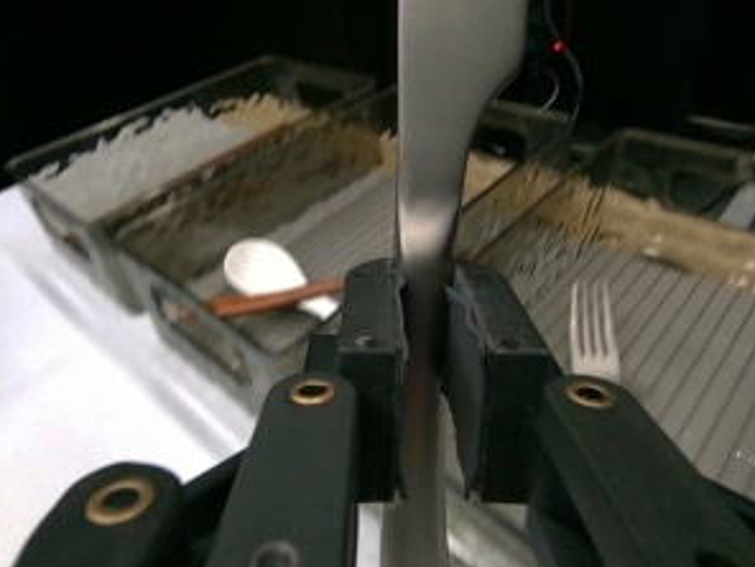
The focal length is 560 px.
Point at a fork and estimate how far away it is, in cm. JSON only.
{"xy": [595, 353], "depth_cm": 29.5}
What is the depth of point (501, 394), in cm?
7.2
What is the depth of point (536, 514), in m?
0.071
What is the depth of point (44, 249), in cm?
46.7
